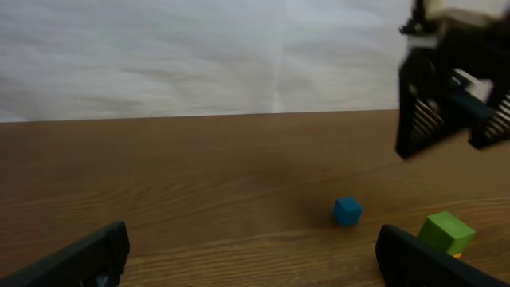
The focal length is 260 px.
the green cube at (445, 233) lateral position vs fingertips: Right by 16.1cm
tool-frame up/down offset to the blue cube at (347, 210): Down by 15.5cm
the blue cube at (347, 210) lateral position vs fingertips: Right by 11.6cm
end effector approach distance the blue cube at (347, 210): 20.1cm
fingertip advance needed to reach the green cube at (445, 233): 10.1cm
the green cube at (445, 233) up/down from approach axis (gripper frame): Down by 9.2cm
